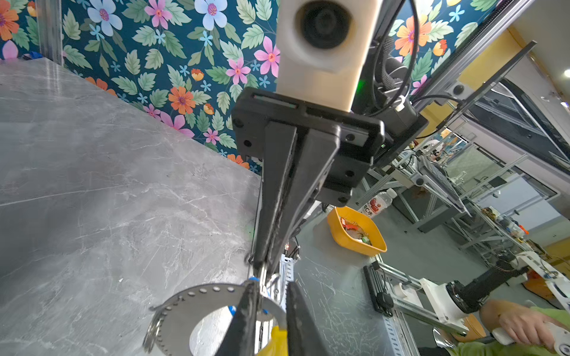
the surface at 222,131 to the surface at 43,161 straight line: 451 millimeters
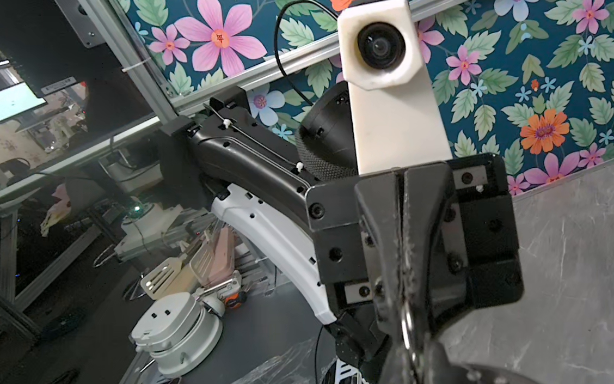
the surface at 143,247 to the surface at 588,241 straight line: 1244 millimeters
